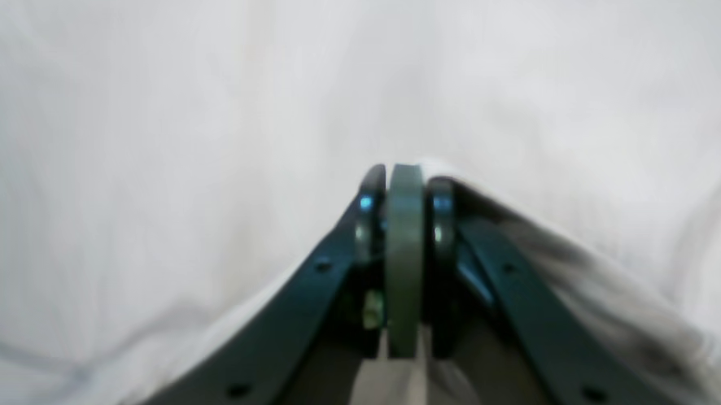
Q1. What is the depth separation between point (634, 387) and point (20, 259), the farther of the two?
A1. Around 22.9 centimeters.

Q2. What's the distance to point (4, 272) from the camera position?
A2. Around 28.4 centimeters.

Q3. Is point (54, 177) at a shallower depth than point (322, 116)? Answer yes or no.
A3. No.

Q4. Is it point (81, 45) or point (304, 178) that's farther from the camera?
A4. Point (81, 45).

